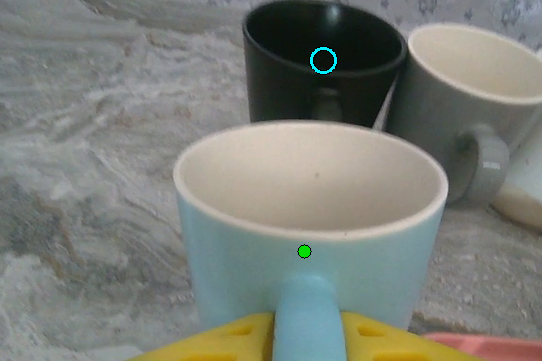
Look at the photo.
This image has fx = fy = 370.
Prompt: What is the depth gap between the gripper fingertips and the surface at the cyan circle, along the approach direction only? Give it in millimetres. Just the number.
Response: 169

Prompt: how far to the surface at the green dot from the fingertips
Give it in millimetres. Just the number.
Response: 21

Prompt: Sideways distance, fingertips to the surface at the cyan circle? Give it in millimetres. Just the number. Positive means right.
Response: 11

